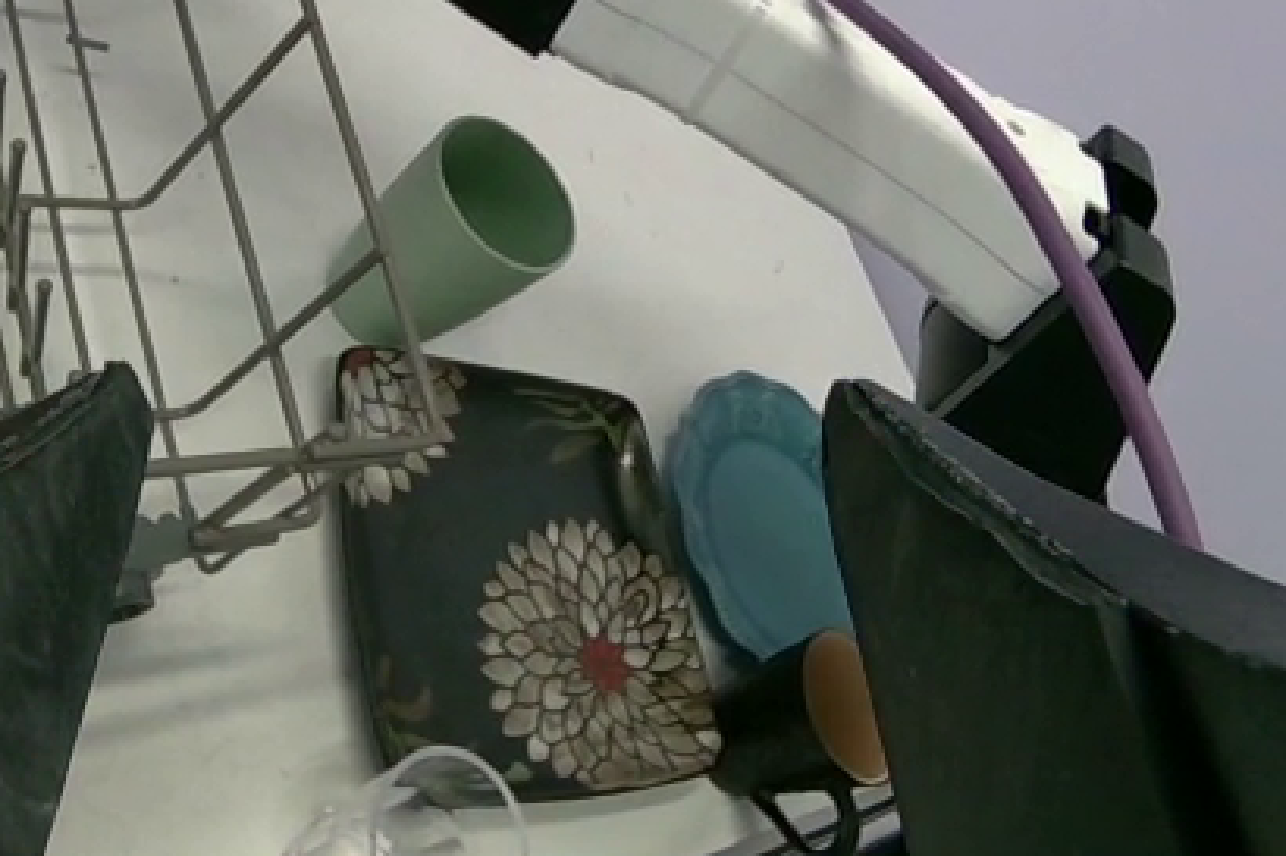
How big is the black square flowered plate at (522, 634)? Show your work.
Actual size ~ 19.2 cm
Edges: (478, 369), (556, 798)
Apparent size = sqrt((556 - 478)**2 + (798 - 369)**2) = 436 px
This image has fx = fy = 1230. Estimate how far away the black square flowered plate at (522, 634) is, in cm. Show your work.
Depth = focal length * actual size / apparent size = 1230 * 19.2 / 436 = 54.2 cm
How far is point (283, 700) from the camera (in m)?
0.46
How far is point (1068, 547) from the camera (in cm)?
9.0
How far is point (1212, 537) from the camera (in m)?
0.81
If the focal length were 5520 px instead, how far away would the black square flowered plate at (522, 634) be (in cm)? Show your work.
Depth = focal length * actual size / apparent size = 5520 * 19.2 / 436 = 243.1 cm
